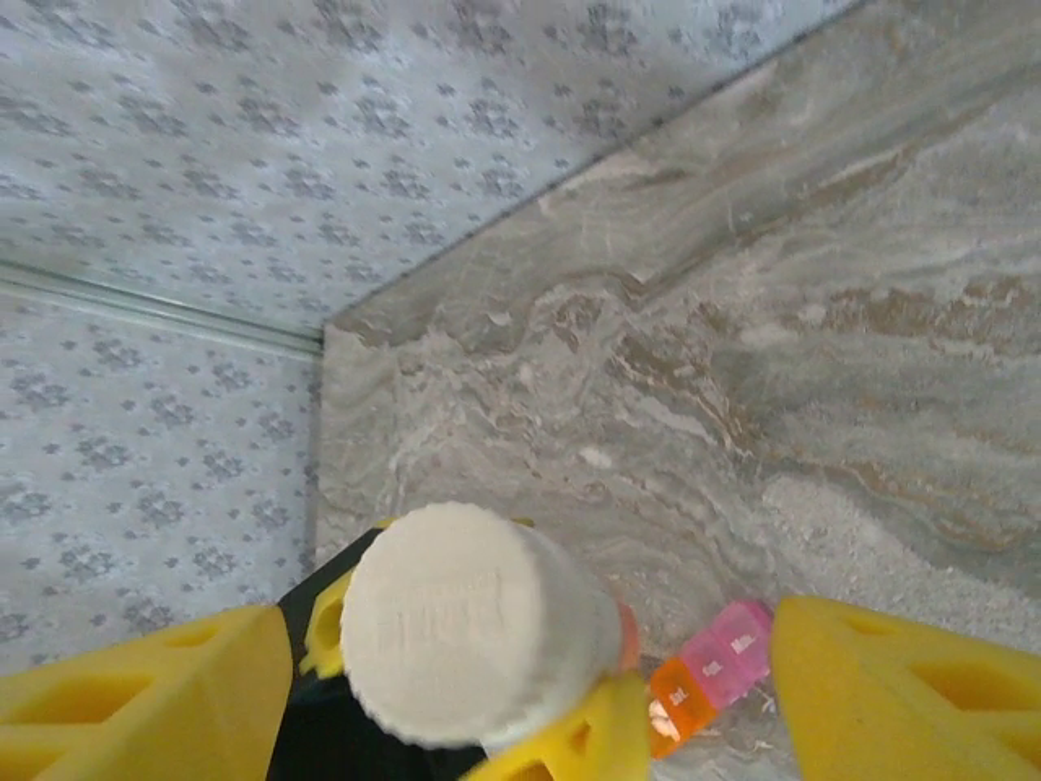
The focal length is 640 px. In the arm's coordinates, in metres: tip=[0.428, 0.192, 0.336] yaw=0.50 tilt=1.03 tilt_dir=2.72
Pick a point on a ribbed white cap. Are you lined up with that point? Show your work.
Ribbed white cap: pixel (479, 633)
Spot straight below the gripper: (994, 597)
Gap right in the image: about -0.018 m
Gap up in the image: about -0.002 m
Image right, in the arm's axes = (cos(yaw), sin(yaw)) = (cos(0.50), sin(0.50)) = (0.878, 0.479)
Image up, in the arm's axes = (-sin(yaw), cos(yaw)) = (-0.479, 0.878)
Move = gap right * image right + gap up * image up = -0.018 * (0.878, 0.479) + (-0.002) * (-0.479, 0.878) = (-0.015, -0.010) m
Goal = tip + move = (0.428, 0.192) + (-0.015, -0.010) = (0.413, 0.182) m
Distance to move = sqrt((-0.015)^2 + (-0.010)^2) = 0.018 m
Lined up (within 0.02 m)? 0.018 < 0.02, so yes
